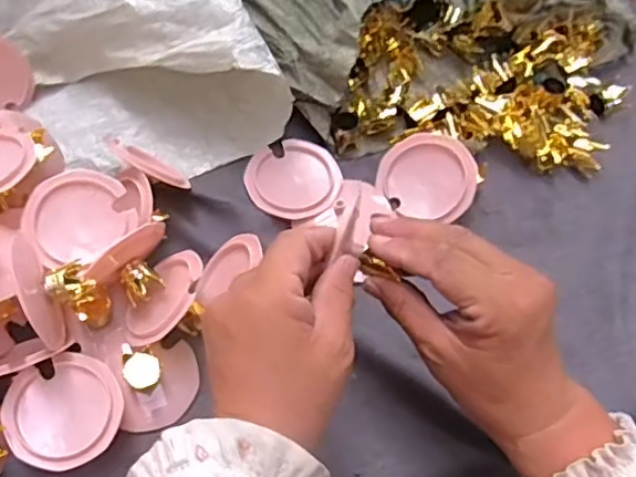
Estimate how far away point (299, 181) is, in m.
0.521
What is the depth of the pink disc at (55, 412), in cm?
41.2
